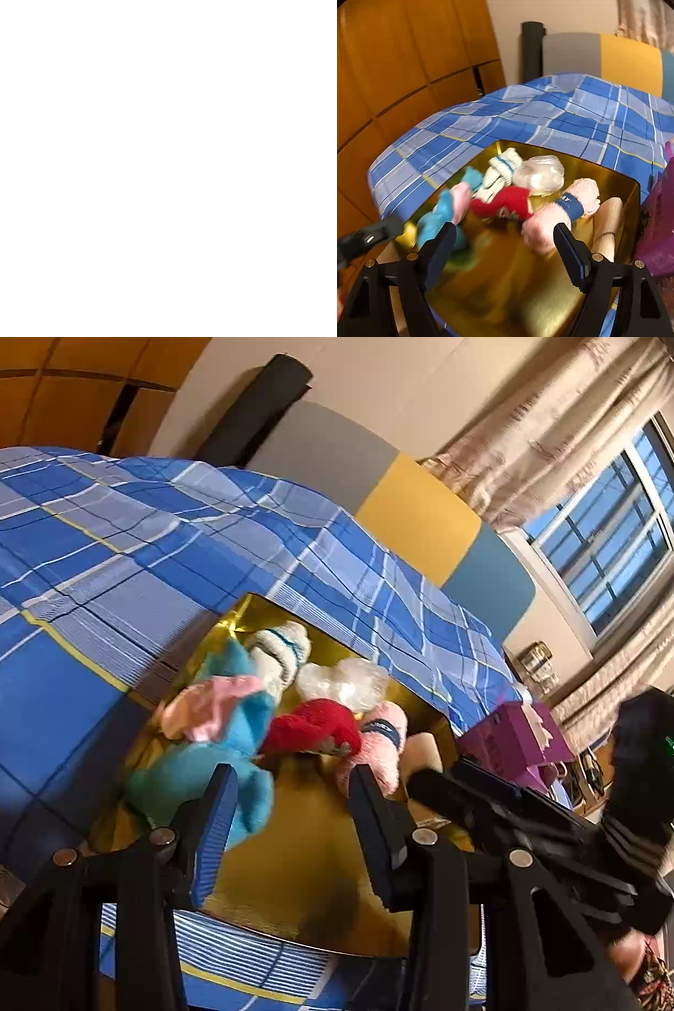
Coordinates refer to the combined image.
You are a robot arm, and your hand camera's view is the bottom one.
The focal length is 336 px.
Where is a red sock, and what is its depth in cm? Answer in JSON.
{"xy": [316, 728], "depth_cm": 23.5}
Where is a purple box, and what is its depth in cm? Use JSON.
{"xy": [511, 738], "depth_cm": 27.5}
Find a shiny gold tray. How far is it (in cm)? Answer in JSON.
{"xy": [299, 891], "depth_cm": 19.6}
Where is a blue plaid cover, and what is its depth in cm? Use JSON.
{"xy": [27, 564], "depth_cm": 24.3}
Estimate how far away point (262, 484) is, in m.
0.734
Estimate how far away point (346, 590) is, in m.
0.647
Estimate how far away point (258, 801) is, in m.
0.153
